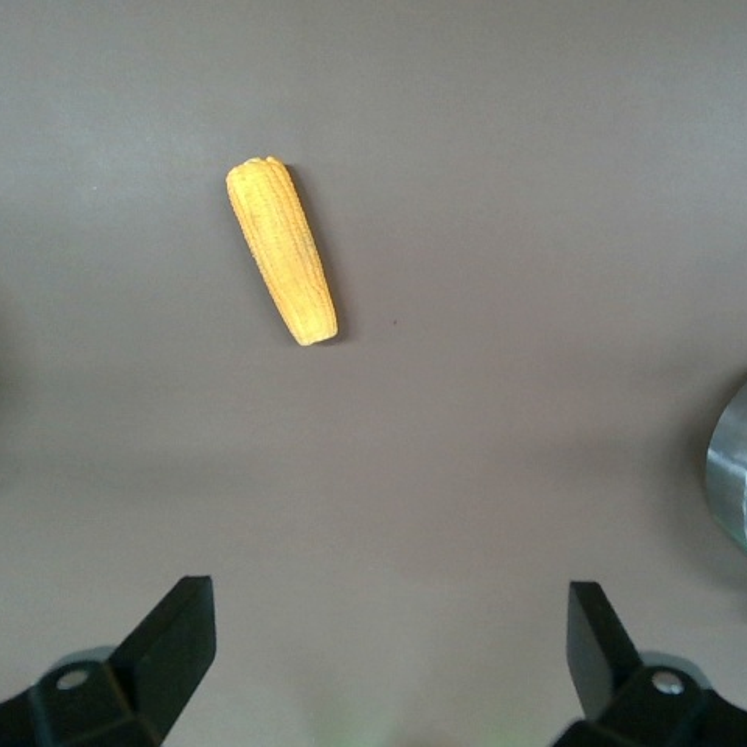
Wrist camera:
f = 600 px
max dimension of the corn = 152 mm
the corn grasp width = 49 mm
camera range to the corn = 471 mm
